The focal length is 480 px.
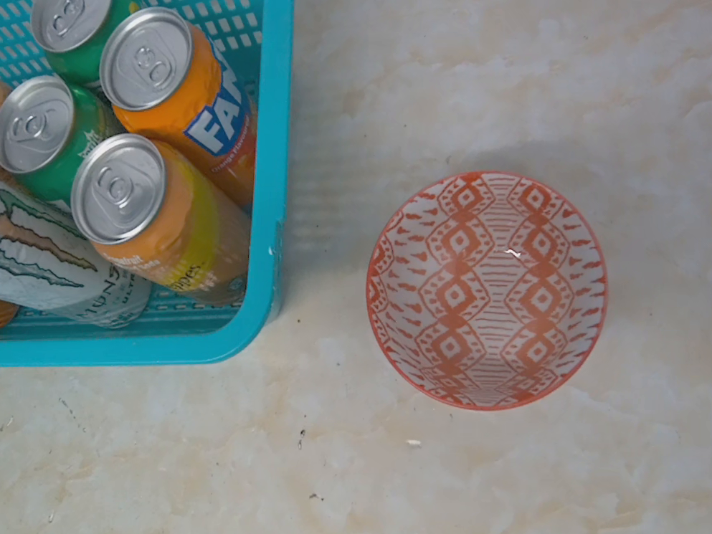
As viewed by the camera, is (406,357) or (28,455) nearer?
(406,357)

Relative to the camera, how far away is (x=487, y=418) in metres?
0.277

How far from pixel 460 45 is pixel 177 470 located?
33.0 cm

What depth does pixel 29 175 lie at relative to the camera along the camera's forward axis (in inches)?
9.83

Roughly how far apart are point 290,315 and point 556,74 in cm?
22.3

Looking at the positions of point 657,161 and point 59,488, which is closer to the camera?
point 657,161

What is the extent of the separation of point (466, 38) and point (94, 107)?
0.239 metres

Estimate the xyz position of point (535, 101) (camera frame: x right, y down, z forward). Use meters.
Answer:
(0.113, -0.096, 0.318)

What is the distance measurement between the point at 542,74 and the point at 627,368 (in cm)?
17.8

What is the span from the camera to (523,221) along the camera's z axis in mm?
269

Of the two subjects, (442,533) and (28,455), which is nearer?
(442,533)

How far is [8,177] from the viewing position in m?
0.279

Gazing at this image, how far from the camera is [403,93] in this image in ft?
1.122

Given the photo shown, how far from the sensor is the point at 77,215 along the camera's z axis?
9.17 inches

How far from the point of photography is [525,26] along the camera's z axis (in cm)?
33.3

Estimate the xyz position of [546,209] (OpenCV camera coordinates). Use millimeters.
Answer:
(96, -26, 253)

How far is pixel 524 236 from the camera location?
27.4 centimetres

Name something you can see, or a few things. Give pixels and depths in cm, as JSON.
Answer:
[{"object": "desk", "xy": [403, 502], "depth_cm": 27.6}]
